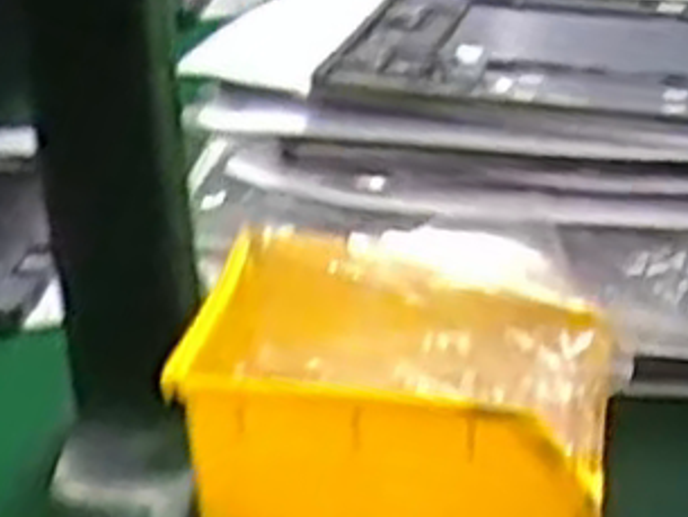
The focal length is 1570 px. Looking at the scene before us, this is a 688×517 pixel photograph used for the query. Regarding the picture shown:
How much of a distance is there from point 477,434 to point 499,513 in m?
0.032

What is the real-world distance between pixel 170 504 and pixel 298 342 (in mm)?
70

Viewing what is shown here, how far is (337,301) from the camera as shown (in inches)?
21.14

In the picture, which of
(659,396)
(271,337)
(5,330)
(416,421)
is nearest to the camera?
(416,421)

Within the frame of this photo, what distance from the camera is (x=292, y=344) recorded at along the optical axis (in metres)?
0.548

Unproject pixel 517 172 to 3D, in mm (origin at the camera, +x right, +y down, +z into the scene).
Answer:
(66, -33, 593)

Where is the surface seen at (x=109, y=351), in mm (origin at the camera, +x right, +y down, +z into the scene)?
(-87, 34, 593)

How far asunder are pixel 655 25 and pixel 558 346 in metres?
0.227

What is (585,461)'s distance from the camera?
1.682ft

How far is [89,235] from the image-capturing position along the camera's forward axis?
575 mm

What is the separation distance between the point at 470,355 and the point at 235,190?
126 mm

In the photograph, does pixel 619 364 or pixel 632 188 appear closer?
pixel 619 364

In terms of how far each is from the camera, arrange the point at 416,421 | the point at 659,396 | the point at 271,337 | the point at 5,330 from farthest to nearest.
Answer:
1. the point at 5,330
2. the point at 659,396
3. the point at 271,337
4. the point at 416,421

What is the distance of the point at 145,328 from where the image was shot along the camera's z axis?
0.586 meters

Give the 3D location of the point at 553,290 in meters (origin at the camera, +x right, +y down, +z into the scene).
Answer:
(0.073, 0.011, 0.543)

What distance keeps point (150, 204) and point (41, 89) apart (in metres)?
0.056

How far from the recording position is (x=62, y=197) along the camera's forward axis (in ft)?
1.868

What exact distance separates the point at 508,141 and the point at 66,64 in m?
0.165

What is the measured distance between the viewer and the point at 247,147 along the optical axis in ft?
1.988

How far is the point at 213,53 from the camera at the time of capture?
2.304 feet

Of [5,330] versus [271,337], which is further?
[5,330]

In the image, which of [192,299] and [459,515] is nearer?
[459,515]

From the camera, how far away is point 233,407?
49.9 centimetres
